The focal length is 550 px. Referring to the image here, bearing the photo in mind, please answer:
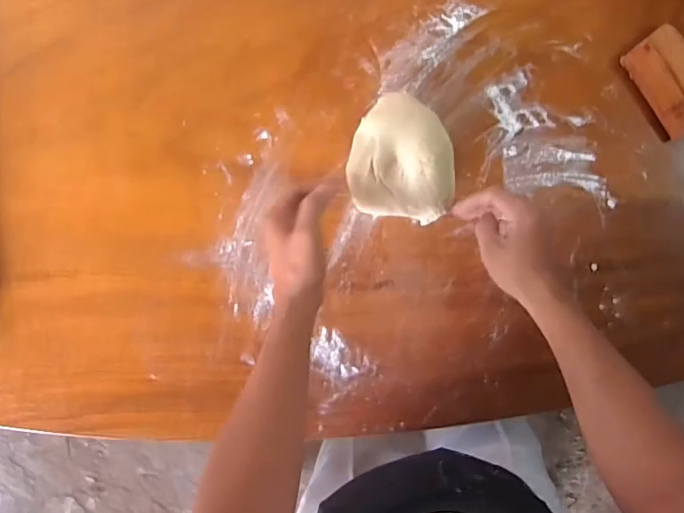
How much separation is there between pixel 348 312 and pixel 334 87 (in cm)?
27.4

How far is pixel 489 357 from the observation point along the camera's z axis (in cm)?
65.9

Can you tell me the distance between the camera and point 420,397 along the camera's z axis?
2.182ft

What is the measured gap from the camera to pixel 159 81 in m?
0.666

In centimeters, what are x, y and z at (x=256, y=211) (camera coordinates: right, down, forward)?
(-10.5, -5.4, 66.3)

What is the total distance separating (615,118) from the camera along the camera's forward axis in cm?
62.9

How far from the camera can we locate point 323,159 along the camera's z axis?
65.7 centimetres

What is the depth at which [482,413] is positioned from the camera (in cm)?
67.5

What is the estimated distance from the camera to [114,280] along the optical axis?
68.4 cm

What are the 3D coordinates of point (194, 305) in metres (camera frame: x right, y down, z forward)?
(-0.187, 0.065, 0.681)

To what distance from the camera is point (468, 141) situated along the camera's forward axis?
64.4 cm

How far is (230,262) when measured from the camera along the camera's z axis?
672 mm

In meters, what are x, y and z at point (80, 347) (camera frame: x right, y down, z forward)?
(-0.360, 0.132, 0.691)
